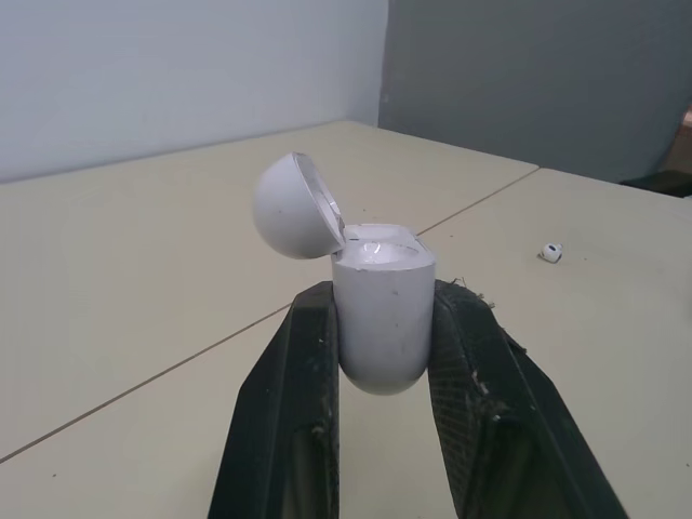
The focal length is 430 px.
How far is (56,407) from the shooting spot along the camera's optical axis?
0.662 feet

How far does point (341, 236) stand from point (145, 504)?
15.2cm

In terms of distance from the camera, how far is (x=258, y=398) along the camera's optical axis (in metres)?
0.06

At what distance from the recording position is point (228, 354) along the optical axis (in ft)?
0.79

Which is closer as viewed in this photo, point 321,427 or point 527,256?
point 321,427

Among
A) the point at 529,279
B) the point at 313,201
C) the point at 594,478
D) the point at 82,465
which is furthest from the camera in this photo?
the point at 529,279

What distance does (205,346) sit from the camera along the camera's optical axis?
0.801ft

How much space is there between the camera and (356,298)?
0.08 m

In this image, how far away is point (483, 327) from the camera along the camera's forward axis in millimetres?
72

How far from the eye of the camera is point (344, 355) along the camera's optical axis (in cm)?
8.3

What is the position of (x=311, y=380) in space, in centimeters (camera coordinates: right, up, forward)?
(-0.5, -1.8, 6.3)

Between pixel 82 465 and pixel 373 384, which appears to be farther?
pixel 82 465

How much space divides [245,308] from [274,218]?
0.687 feet

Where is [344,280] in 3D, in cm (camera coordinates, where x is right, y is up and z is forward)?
(0.0, -0.4, 7.8)

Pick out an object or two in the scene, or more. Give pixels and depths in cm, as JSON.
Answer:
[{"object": "earbud case", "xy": [381, 314], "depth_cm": 7.5}]

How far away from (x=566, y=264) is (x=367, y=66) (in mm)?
616

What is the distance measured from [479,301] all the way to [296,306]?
34 mm

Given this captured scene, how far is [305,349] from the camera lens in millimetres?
68
